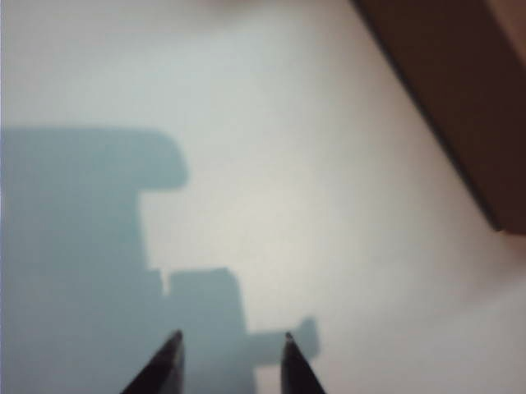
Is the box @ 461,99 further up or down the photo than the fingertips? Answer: Up.
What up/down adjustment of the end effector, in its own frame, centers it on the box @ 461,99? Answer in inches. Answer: 1.5 inches up.
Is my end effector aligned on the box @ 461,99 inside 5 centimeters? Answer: No.
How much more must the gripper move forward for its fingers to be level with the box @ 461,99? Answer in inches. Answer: Roughly 4.0 inches.
